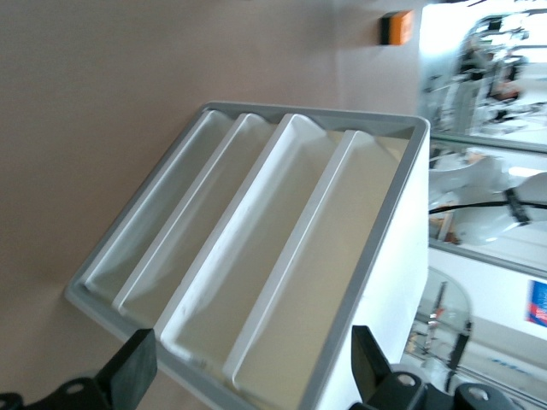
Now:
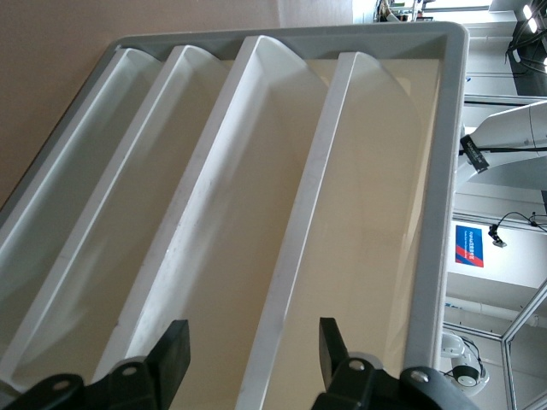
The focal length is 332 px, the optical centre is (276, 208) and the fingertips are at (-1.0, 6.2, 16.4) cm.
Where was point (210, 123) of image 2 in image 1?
[252, 170]
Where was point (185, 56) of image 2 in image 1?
[247, 120]
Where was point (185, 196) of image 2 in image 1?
[229, 215]
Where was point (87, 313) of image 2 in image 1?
[160, 283]
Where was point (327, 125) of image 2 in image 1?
[325, 180]
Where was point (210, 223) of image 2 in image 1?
[244, 234]
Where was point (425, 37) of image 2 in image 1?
[401, 126]
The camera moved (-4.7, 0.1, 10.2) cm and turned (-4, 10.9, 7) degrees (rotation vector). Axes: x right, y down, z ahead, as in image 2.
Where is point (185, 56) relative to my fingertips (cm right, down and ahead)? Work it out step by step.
Same point in image 1: (247, 120)
Lens distortion: small
Without the rotation = (247, 120) rotated by (4, -10.9, -7) degrees = (167, 99)
Parallax in y = 99 - 56 = 43 px
Pixels from centre = 99 - 208 = -109 px
Depth = (focal length × move down - pixels from centre × move ahead) / parallax = (332 × 0.1 - (-109) × 10.2) / 43 = (33.2 - (-1111.8)) / 43 = 1145 / 43 = 26.6 cm
Right of the camera = (x - centre x) × depth / focal length = (185 - 276) × 26.6 / 332 = -7.3 cm
Down from the camera = (y - centre y) × depth / focal length = (56 - 208) × 26.6 / 332 = -12.2 cm
From the fingertips = (right, down, depth) - fingertips = (-7.3, -12.2, 26.6) - (-1.0, 6.2, 16.4) = (-6.3, -18.4, 10.2) cm
Between the fingers? no
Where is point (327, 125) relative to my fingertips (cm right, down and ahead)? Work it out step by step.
Same point in image 1: (325, 180)
Lens distortion: small
Without the rotation = (325, 180) rotated by (4, -10.9, -7) degrees = (257, 155)
Parallax in x = 257 - 327 = -70 px
Pixels from centre = 257 - 276 = -19 px
Depth = (focal length × move right - pixels from centre × move ahead) / parallax = (332 × (-4.7) - (-19) × 10.2) / (-70) = (-1560.4 - (-193.8)) / (-70) = -1366.6 / (-70) = 19.5 cm
Right of the camera = (x - centre x) × depth / focal length = (327 - 276) × 19.5 / 332 = 3.0 cm
Down from the camera = (y - centre y) × depth / focal length = (125 - 208) × 19.5 / 332 = -4.9 cm
From the fingertips = (right, down, depth) - fingertips = (3.0, -4.9, 19.5) - (-1.0, 6.2, 16.4) = (4.0, -11.1, 3.1) cm
Between the fingers? no
